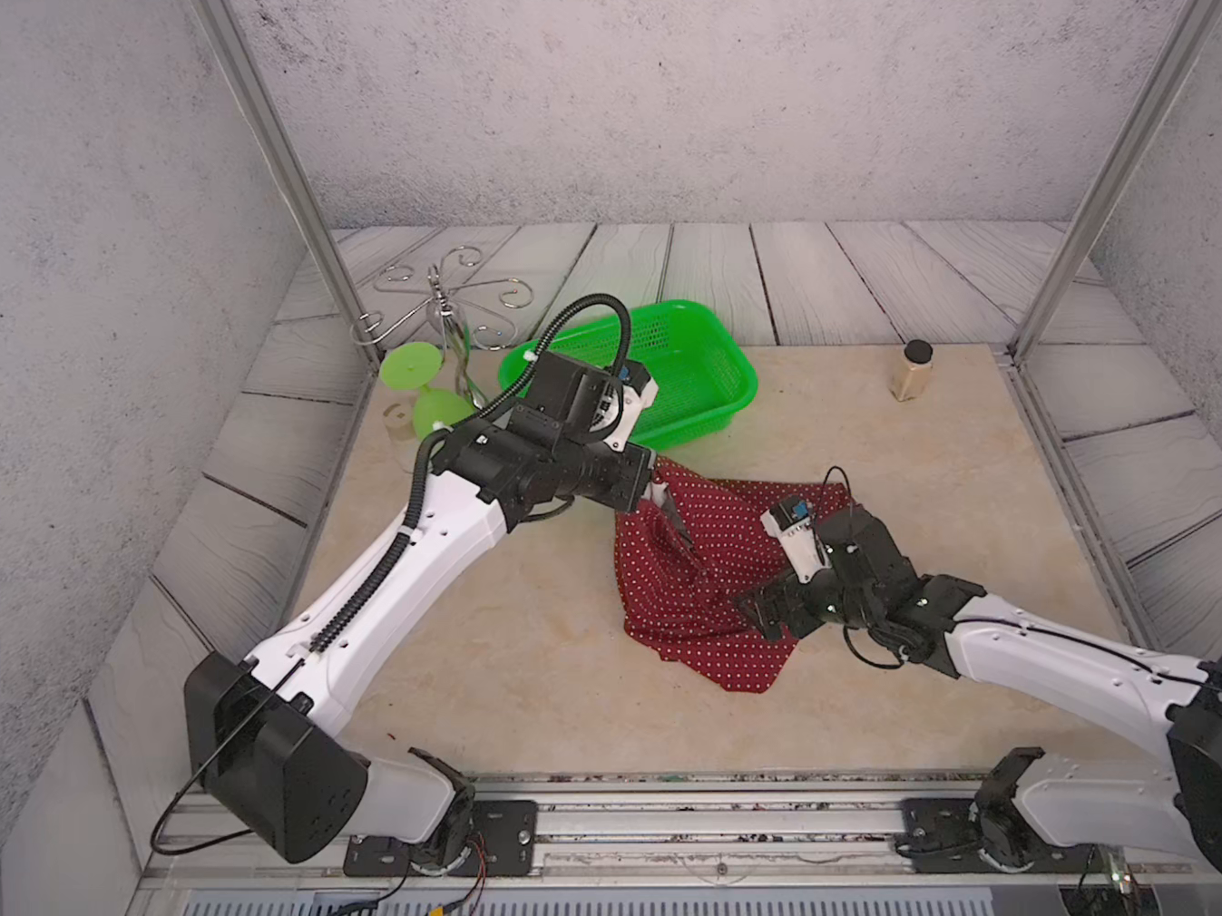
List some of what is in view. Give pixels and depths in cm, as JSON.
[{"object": "small spice jar black lid", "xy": [907, 384], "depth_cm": 112.4}, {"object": "small clear glass cup", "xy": [399, 423], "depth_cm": 99.9}]
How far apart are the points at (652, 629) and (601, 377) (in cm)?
41.8
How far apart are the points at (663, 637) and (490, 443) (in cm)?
44.2
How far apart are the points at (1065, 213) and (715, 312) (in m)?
0.57
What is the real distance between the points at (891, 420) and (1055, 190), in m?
0.42
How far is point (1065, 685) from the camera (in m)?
0.51
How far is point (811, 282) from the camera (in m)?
1.17
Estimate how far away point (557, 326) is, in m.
0.59
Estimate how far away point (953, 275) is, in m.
1.16
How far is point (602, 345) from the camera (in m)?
1.17
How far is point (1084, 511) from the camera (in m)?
1.07
